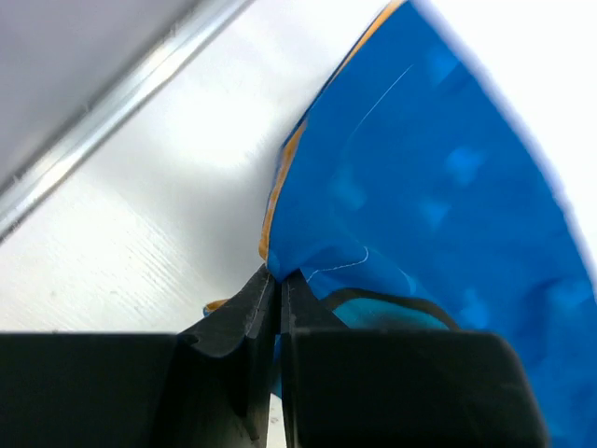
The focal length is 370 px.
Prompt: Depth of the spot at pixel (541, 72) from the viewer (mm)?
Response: 350 millimetres.

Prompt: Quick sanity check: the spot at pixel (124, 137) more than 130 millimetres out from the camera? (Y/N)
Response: Y.

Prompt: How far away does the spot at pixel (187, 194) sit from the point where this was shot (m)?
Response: 0.305 metres.

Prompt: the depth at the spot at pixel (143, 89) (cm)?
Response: 29.3 centimetres.

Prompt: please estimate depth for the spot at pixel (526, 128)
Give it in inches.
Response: 14.0 inches.

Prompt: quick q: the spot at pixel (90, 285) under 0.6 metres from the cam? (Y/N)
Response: Y.

